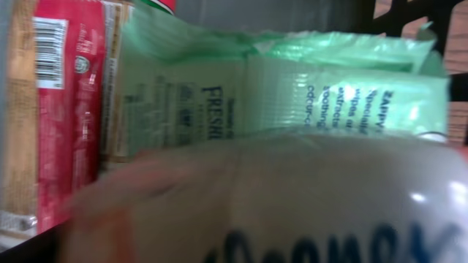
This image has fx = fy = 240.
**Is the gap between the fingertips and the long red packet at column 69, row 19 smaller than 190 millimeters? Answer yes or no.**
Yes.

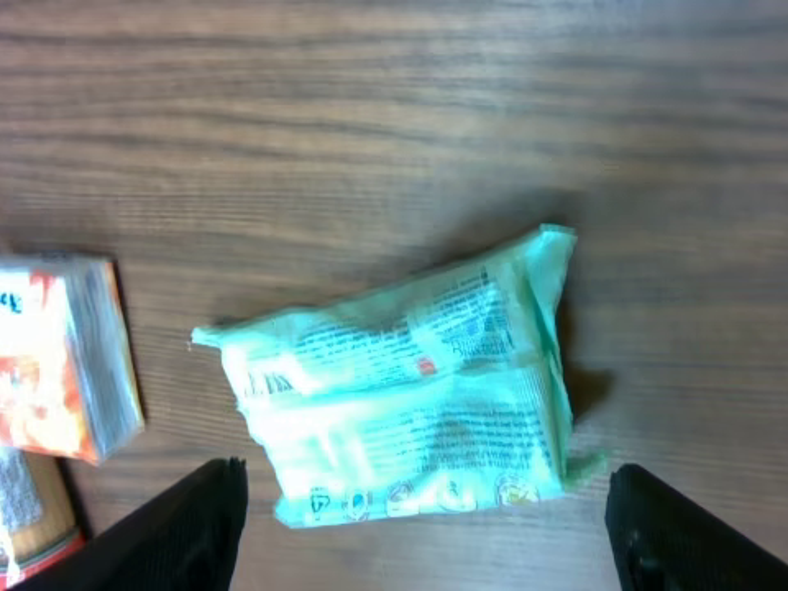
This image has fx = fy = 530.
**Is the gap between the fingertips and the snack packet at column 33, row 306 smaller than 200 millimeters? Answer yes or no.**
Yes.

